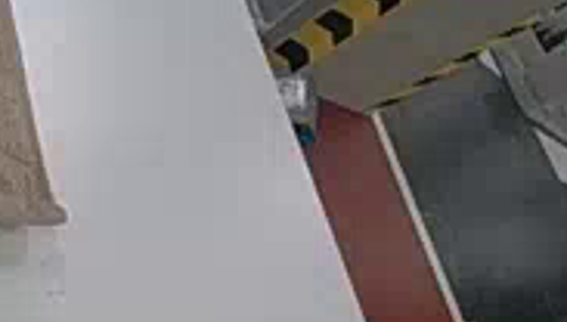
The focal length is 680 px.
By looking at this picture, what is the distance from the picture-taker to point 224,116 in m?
0.47

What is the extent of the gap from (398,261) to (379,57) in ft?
2.61

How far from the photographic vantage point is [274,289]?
1.400 feet

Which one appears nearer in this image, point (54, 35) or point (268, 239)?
point (54, 35)

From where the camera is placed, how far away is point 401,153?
3372 millimetres

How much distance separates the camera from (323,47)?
245.7 centimetres

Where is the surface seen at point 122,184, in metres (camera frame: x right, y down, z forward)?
(-0.088, 0.013, 0.356)

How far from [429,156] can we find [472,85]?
1919 mm

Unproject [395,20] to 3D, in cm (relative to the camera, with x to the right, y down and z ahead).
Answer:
(38.0, -49.4, 246.9)

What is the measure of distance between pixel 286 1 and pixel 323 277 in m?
2.12

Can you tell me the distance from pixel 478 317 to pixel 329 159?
3.591ft

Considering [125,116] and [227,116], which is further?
[227,116]

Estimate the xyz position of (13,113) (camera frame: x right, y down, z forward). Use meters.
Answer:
(-0.130, -0.023, 0.311)

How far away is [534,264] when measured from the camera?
4.35 m

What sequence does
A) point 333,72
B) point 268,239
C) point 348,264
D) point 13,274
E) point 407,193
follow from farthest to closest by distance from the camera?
point 407,193 → point 333,72 → point 348,264 → point 268,239 → point 13,274

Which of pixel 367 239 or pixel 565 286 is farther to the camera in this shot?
pixel 565 286

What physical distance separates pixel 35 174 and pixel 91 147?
0.167 feet

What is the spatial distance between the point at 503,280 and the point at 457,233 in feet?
1.52

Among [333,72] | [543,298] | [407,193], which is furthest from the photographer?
[543,298]

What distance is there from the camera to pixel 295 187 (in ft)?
1.67

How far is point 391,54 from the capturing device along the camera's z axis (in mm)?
2693

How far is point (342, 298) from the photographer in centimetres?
49.2

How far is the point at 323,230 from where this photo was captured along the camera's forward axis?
515mm
